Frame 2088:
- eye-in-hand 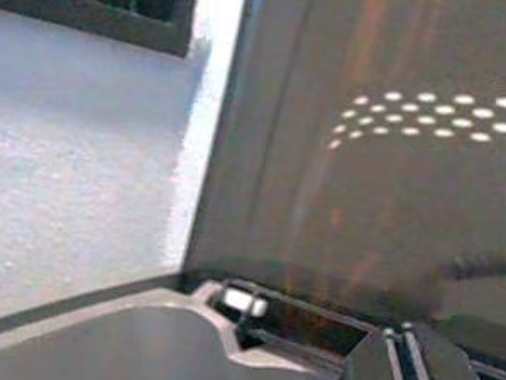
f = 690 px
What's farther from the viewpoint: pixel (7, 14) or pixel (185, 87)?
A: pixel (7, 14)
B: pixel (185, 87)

B

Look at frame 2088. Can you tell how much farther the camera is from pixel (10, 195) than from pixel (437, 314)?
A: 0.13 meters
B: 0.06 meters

A

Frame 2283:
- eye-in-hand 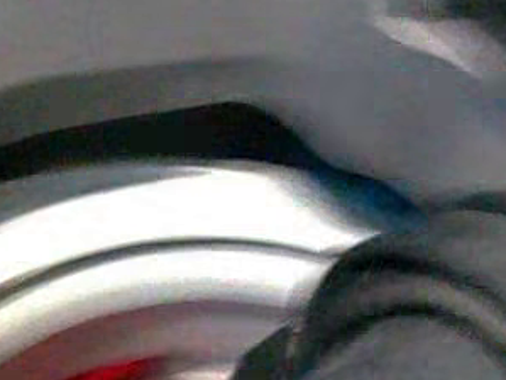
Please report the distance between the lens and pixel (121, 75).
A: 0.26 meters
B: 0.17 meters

A

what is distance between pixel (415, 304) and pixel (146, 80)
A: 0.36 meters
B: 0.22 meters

B

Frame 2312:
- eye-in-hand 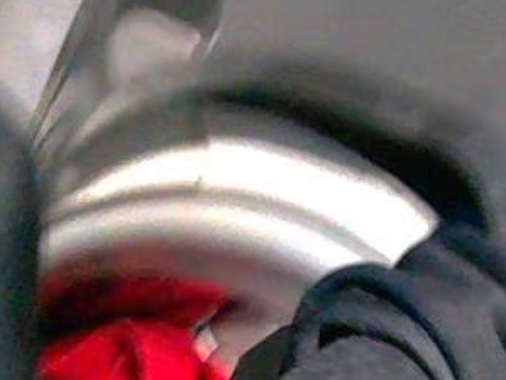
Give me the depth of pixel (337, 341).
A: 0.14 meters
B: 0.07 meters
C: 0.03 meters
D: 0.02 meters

B

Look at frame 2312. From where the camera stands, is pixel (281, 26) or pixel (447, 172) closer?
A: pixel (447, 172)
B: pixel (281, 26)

B

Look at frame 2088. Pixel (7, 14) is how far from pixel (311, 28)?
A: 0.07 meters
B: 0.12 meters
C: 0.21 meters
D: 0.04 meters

C

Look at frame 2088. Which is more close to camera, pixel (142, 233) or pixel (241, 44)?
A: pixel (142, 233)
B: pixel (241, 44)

B

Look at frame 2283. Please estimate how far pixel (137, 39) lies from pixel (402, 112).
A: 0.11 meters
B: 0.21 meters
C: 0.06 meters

A

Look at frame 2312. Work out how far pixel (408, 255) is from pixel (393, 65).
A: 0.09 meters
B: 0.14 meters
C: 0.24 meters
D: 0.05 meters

C

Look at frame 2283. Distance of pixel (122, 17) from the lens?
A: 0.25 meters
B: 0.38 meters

A

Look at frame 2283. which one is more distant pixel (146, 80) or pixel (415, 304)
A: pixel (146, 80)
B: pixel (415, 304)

A

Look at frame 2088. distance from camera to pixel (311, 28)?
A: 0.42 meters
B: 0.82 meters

A

